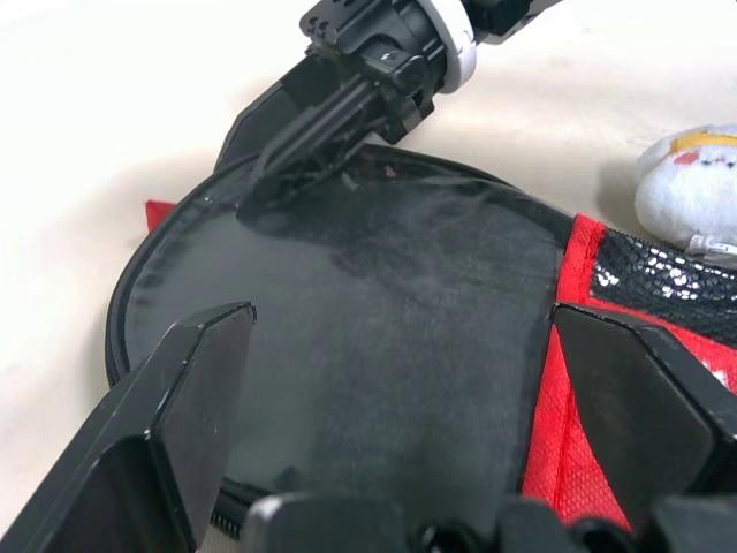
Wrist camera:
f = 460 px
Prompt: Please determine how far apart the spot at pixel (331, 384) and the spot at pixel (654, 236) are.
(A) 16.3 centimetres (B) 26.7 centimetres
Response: (A) 16.3 centimetres

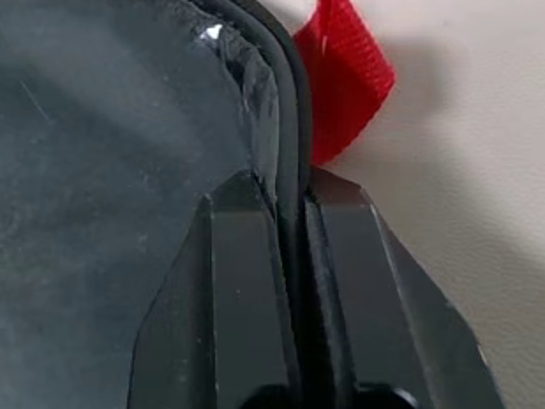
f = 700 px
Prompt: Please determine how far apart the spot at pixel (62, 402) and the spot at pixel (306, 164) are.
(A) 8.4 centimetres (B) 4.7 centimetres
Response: (B) 4.7 centimetres

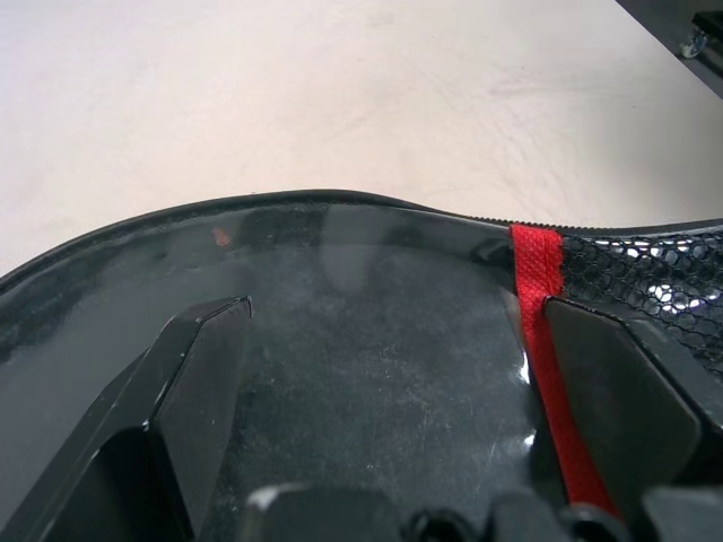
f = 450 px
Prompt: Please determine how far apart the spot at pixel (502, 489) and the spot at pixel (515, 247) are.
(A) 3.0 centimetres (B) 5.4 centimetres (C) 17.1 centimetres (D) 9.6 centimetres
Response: (B) 5.4 centimetres

